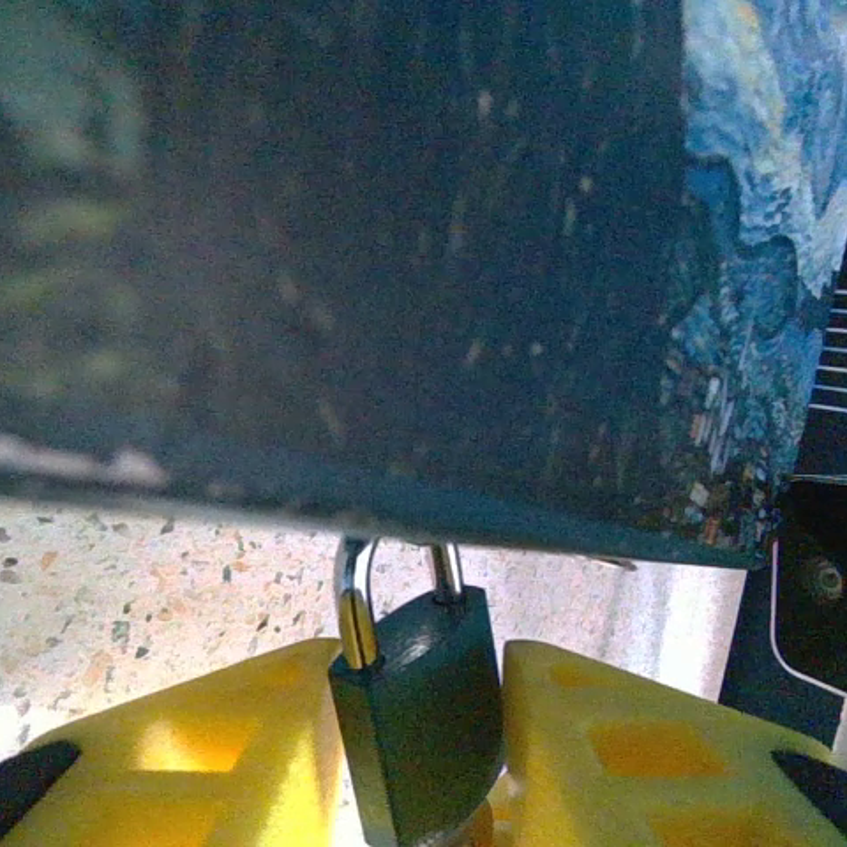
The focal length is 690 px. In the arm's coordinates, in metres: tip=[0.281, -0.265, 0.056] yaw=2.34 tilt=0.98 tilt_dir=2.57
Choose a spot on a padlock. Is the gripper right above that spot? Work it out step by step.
Padlock: at (415, 678)
Going straight down, the gripper lands at: (422, 674)
Error right in the image ≈ -0.011 m
Error up in the image ≈ 0.008 m
Image right, in the arm's axes = (cos(yaw), sin(yaw)) = (cos(2.34), sin(2.34)) = (-0.696, 0.718)
Image up, in the arm's axes = (-sin(yaw), cos(yaw)) = (-0.718, -0.696)
Move = error right * image right + error up * image up = -0.011 * (-0.696, 0.718) + 0.008 * (-0.718, -0.696) = (0.002, -0.013) m
Target = tip + move = (0.281, -0.265) + (0.002, -0.013) = (0.283, -0.278) m
Length of the move = sqrt(0.002^2 + (-0.013)^2) = 0.013 m
Lined up (within 0.02 m)? 0.013 < 0.02, so yes
